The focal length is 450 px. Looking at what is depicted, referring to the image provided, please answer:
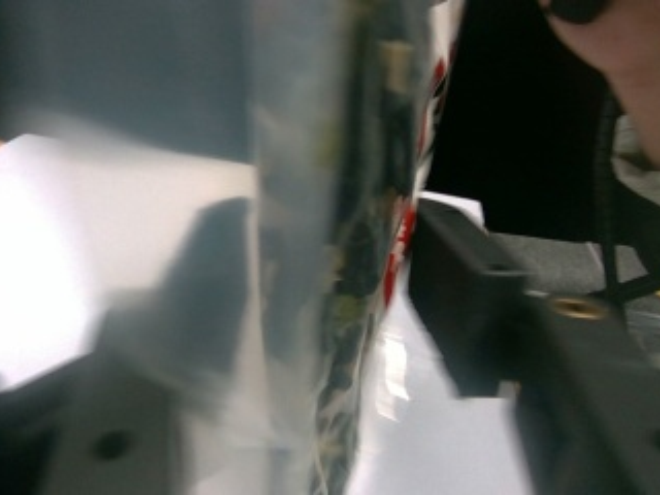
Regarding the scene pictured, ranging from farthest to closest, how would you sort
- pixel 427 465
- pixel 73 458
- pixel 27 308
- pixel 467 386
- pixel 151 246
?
pixel 151 246
pixel 27 308
pixel 427 465
pixel 467 386
pixel 73 458

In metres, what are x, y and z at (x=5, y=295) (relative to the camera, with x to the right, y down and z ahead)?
(-0.226, 0.034, 0.294)

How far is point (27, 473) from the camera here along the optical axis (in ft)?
0.19

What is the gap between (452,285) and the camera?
86 millimetres

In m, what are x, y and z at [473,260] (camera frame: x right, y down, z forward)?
(0.025, 0.002, 0.081)

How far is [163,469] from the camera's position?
5.0 centimetres

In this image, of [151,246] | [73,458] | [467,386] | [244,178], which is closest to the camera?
[73,458]

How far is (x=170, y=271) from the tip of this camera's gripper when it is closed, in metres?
0.25

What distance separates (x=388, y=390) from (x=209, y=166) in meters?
0.31

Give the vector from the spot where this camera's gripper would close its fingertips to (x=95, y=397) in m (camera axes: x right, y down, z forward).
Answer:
(-0.028, 0.024, -0.051)

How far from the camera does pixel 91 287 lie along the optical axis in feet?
1.02

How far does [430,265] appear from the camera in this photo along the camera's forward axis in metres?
0.09

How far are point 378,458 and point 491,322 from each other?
18.3cm

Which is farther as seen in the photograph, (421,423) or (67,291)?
(67,291)

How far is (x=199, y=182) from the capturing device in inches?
17.32

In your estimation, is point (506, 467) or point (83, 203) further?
point (83, 203)

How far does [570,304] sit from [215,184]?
401mm

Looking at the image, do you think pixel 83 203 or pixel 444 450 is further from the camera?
pixel 83 203

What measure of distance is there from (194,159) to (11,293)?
237 millimetres

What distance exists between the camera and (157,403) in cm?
5.7

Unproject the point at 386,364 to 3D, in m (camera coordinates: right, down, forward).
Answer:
(0.035, 0.073, 0.285)

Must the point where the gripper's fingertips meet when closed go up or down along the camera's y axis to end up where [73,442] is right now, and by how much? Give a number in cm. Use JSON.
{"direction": "down", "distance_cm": 2.8}

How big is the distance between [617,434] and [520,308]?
0.092 ft

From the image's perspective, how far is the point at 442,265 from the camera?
3.50 inches

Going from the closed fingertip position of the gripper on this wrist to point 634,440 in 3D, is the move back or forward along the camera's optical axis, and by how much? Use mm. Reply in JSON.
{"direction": "back", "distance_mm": 55}

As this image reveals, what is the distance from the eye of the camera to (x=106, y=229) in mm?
364

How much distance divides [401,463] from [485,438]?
0.05 metres
